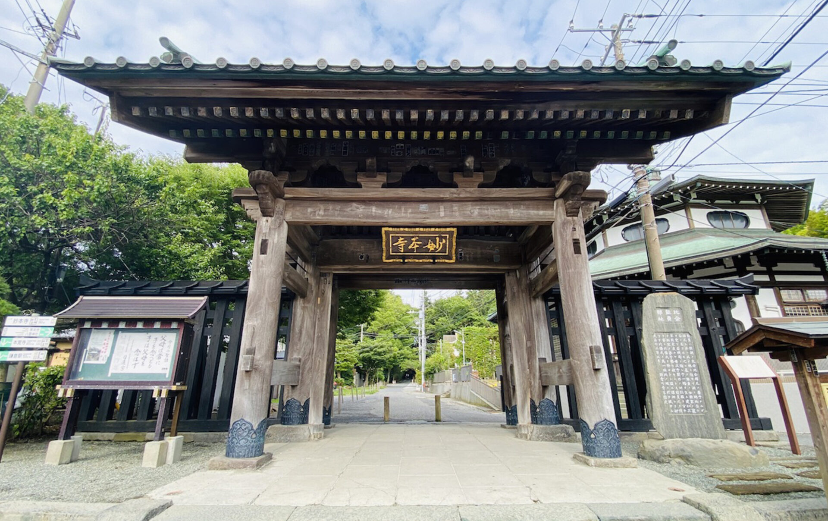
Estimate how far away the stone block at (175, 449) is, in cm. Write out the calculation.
Edges: (174, 436), (174, 463)
Physical size ≈ 38.9 cm
Size in pixels = 463 - 436 = 27 px
Focal length ≈ 360 px
Distance from the camera = focal length * physical size / size in pixels = 360 * 38.9 / 27 = 518.7 cm
